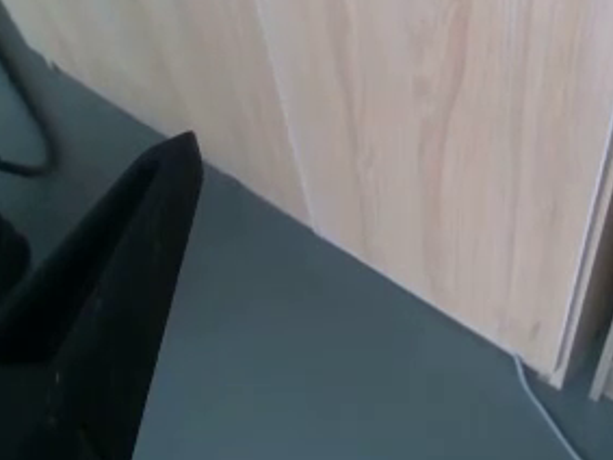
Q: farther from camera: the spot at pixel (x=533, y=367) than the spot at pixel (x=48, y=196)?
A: no
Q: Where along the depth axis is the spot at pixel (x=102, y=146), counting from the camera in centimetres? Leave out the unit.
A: 134.7
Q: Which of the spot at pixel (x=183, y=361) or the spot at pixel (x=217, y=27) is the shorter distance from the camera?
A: spot at pixel (x=217, y=27)
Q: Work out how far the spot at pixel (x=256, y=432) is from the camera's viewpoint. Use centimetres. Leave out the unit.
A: 103.2
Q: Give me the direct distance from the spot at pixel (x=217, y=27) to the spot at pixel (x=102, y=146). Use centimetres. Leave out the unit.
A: 52.8
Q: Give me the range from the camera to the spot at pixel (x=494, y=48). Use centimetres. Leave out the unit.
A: 60.9
